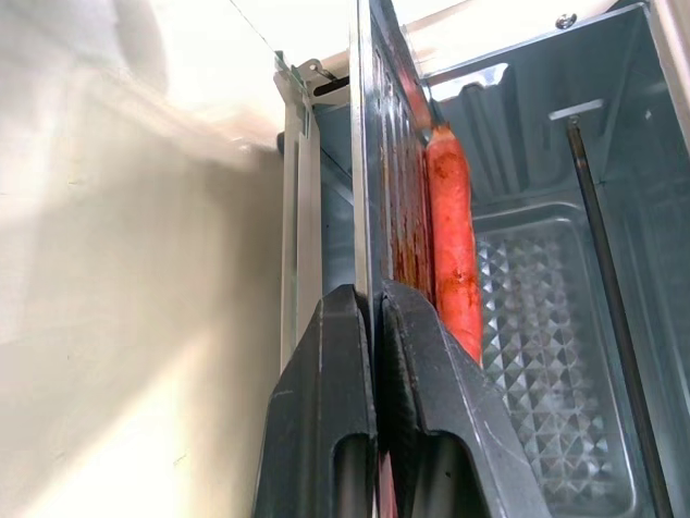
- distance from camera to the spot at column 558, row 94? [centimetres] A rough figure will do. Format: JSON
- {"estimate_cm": 22}
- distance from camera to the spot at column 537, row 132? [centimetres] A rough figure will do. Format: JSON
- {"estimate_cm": 25}
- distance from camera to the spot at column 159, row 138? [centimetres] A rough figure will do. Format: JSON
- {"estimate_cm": 19}
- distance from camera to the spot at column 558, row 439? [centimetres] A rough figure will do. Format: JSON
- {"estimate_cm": 26}
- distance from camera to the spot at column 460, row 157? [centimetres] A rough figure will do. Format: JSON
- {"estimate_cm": 19}
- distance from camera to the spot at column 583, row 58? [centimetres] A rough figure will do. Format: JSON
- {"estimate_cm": 20}
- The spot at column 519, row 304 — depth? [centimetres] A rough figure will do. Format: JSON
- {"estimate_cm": 30}
